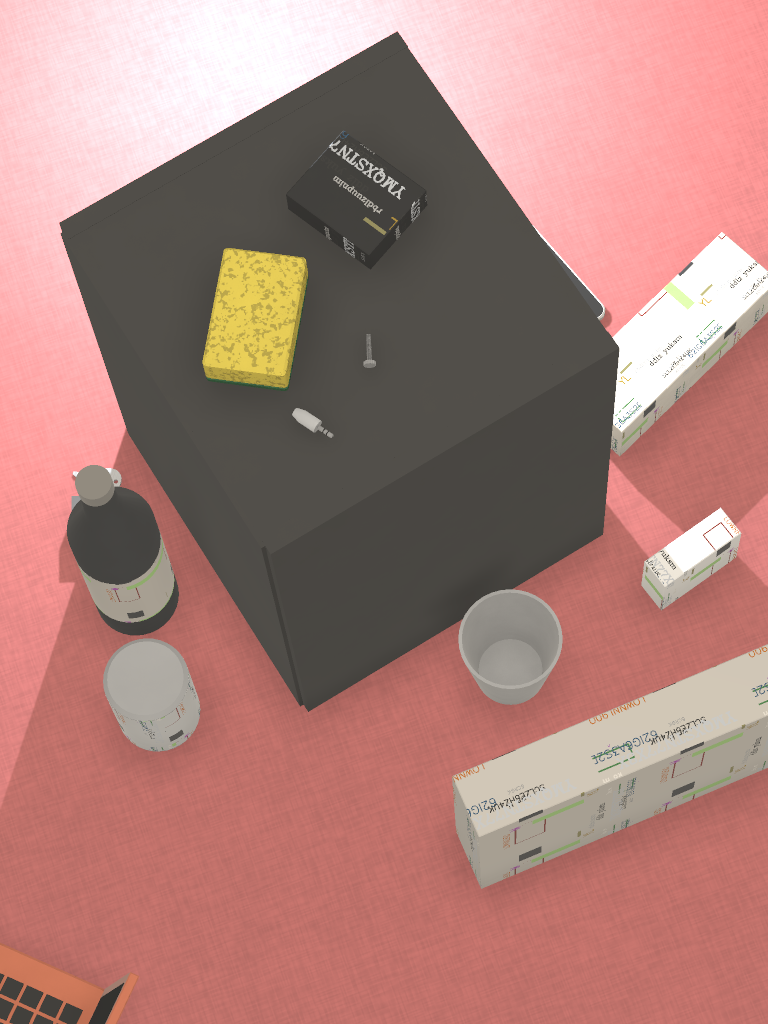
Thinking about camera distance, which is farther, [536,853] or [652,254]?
[652,254]

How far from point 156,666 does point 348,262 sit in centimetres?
44.1

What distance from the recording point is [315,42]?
289.2 centimetres

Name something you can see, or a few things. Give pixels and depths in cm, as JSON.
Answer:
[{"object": "can", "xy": [152, 694], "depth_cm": 256.5}, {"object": "cup", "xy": [510, 644], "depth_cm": 267.8}]

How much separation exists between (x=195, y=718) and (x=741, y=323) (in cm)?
61.4

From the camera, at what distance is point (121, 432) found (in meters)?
2.765

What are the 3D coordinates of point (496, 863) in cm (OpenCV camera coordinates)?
(9.6, 29.9, 254.0)

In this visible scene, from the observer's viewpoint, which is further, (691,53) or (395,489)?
(691,53)

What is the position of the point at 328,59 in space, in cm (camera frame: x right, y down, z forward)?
(-5.4, -43.7, 288.5)

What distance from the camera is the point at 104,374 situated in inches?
109.65

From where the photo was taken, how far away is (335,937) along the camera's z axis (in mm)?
2600

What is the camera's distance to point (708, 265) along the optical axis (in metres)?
2.729

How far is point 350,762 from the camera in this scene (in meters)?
2.652

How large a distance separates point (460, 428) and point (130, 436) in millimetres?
560

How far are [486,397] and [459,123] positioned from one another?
0.234 m

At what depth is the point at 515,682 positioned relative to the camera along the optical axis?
266.6 cm

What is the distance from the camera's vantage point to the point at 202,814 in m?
2.641

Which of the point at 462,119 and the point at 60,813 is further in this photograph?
the point at 462,119
